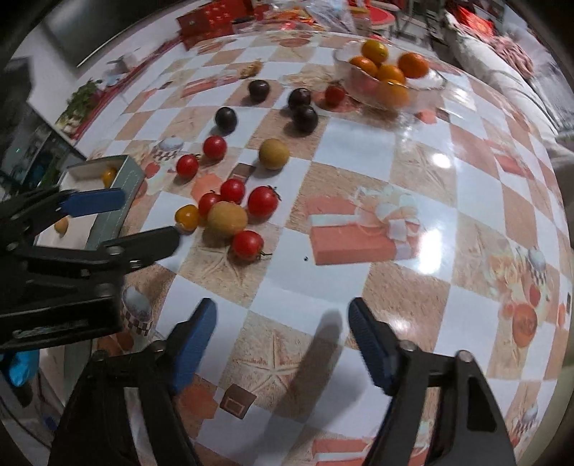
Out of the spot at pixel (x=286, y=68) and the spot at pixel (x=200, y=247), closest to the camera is the spot at pixel (x=200, y=247).
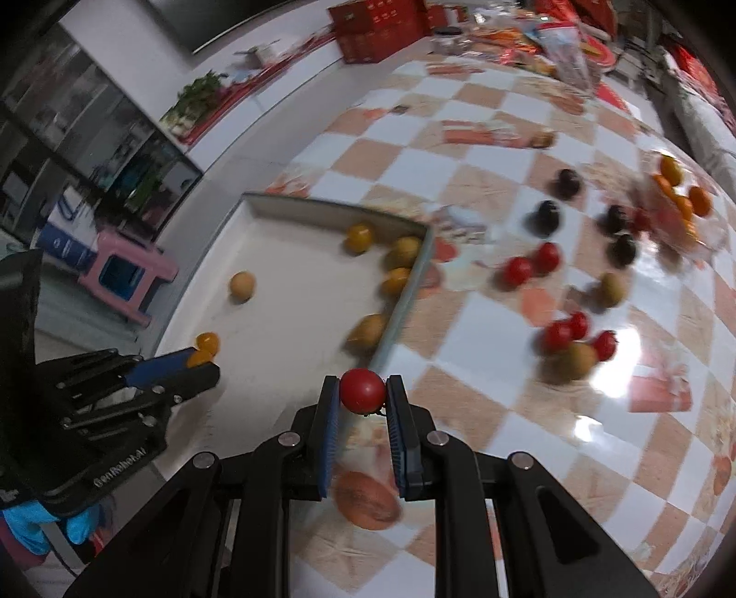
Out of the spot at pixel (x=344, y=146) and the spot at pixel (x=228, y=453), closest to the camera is the spot at pixel (x=228, y=453).
